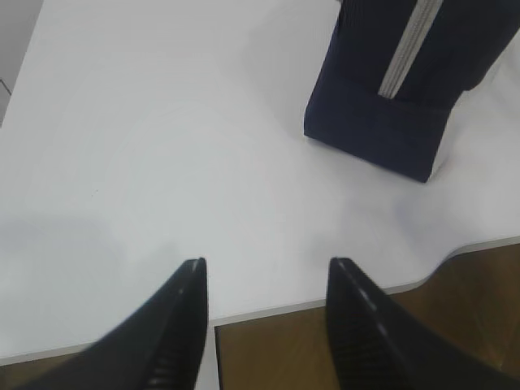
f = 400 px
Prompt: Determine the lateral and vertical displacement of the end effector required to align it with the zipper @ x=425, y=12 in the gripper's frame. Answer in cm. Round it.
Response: 11 to the right, 8 up

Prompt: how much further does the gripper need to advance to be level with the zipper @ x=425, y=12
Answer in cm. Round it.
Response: 20

